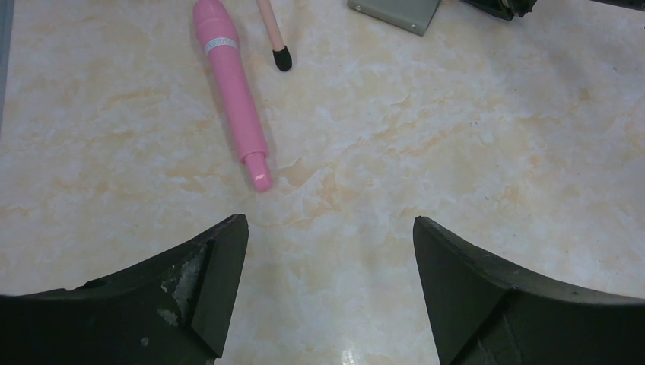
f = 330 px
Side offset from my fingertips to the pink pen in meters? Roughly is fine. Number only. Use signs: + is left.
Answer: 0.12
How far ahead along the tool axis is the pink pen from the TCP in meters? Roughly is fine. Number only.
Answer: 0.28
